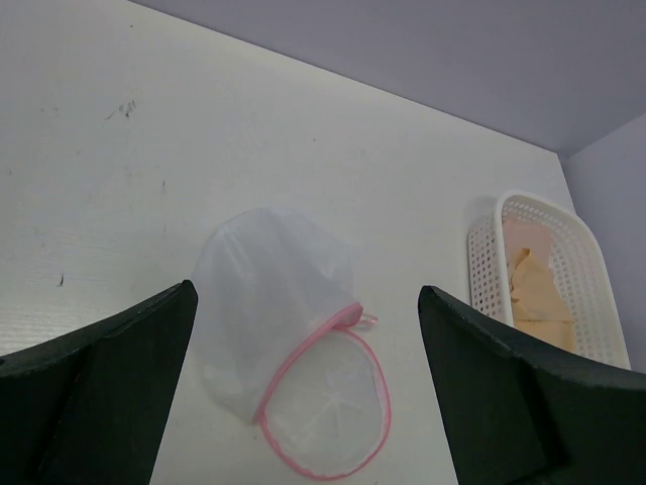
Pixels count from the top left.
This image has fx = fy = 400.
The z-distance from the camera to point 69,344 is three inches.
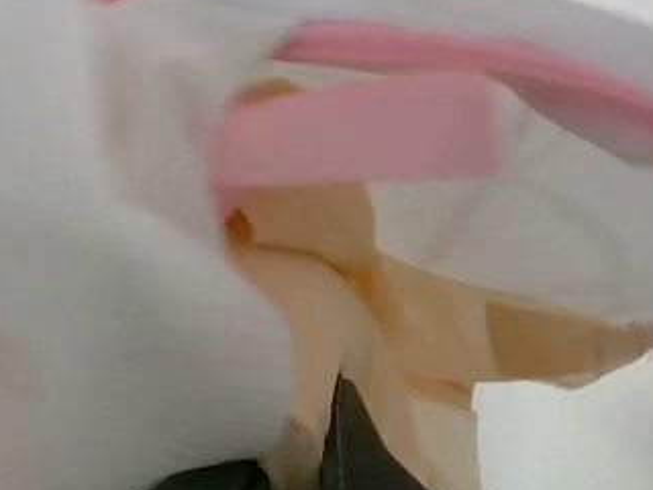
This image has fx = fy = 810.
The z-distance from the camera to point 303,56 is five inches.
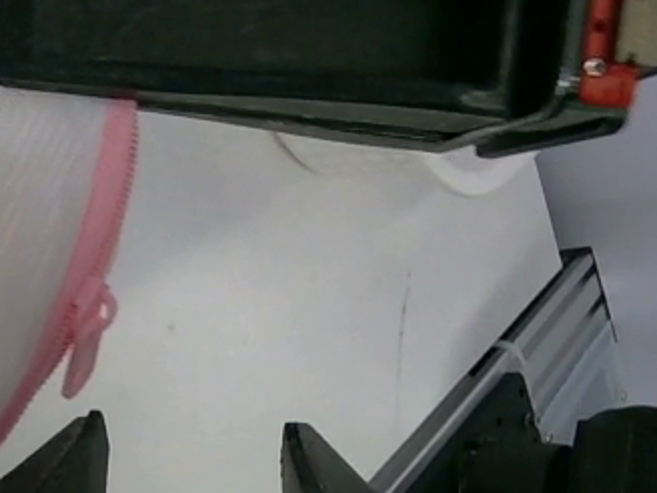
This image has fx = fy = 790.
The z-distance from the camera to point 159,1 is five inches.
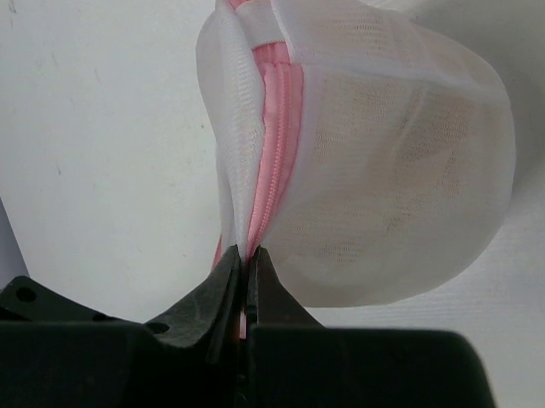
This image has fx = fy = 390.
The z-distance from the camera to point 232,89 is five inches.
